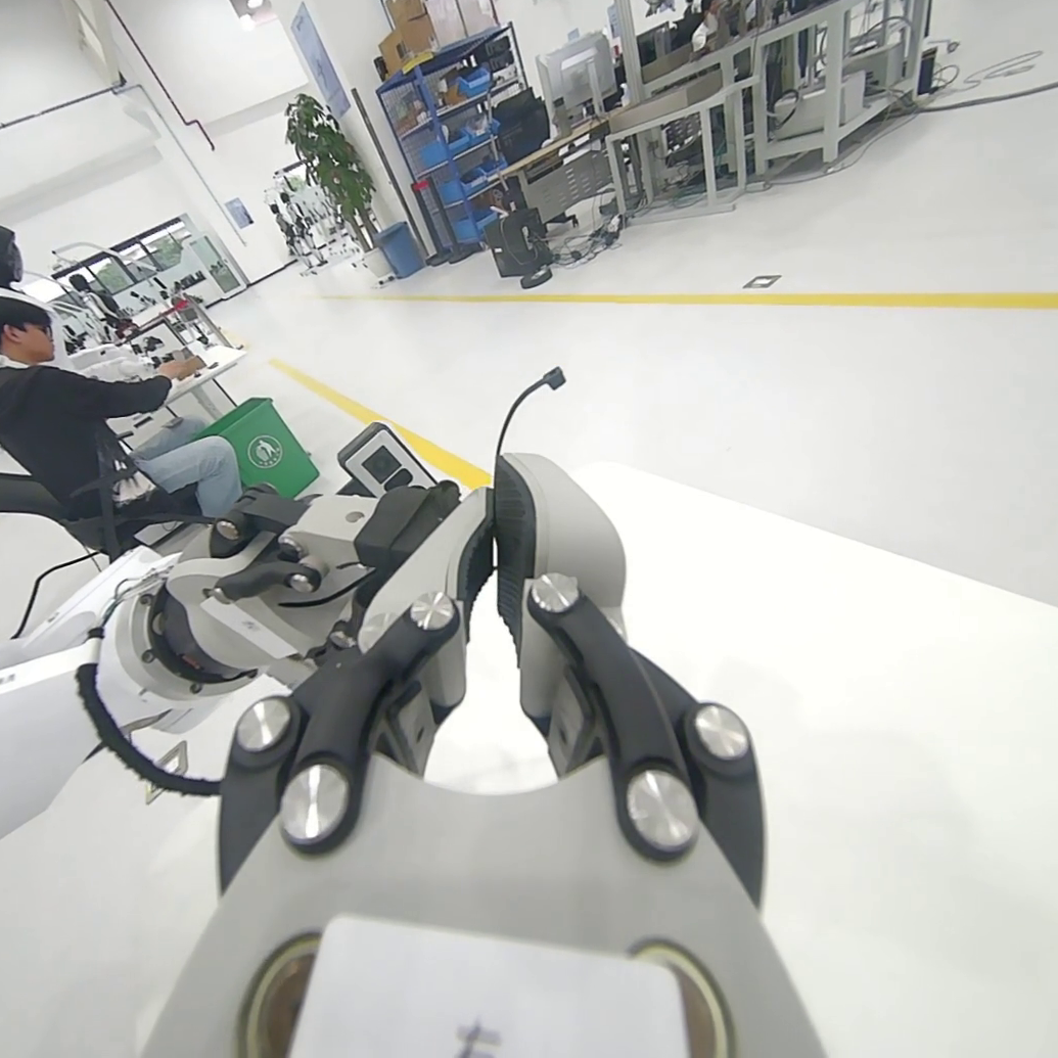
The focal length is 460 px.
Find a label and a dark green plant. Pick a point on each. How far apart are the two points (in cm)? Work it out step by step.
Label: at (392, 989), depth ≈ 4.3 cm
Dark green plant: at (314, 134), depth ≈ 451.4 cm
Gap across the image ≈ 392.5 cm
Depth gap = 451.4 - 4.3 = 447.1 cm
Straight-line distance = √(gap across the image² + depth gap²) = √(392.5² + 447.1²) = 594.9 cm
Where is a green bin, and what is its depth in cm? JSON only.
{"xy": [269, 452], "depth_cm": 217.1}
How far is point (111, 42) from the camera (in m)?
4.966
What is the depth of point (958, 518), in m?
1.021
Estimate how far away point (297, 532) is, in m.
0.147
